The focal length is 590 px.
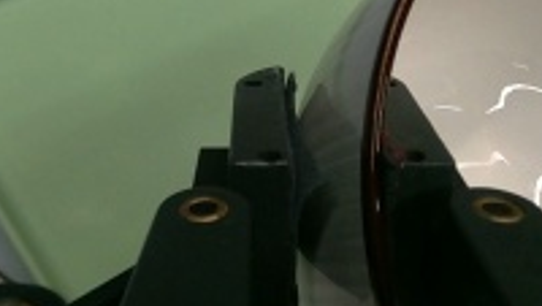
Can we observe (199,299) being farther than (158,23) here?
No

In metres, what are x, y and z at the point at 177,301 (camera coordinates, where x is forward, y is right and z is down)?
(0.059, -0.009, 0.014)

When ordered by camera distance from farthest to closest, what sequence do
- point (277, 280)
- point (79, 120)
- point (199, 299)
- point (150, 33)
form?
point (150, 33) → point (79, 120) → point (277, 280) → point (199, 299)

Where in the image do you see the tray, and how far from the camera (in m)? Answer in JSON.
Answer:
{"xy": [117, 50], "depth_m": 0.244}

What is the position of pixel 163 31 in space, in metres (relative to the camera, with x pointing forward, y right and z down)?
(0.255, -0.047, -0.054)

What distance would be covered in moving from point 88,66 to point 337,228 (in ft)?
0.60

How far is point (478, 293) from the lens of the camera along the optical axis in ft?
0.21

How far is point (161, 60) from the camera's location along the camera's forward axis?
0.819ft

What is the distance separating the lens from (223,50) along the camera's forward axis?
26.1cm

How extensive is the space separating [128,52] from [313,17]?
9.3cm

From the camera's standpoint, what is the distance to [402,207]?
78 mm

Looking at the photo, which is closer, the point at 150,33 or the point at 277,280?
the point at 277,280

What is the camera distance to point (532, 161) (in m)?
0.17

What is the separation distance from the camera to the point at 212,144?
24.4 centimetres

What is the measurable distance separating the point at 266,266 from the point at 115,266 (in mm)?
148

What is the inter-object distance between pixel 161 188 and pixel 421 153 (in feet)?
0.54

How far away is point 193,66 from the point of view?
0.831 ft

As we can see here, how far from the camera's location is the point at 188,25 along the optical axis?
0.852ft
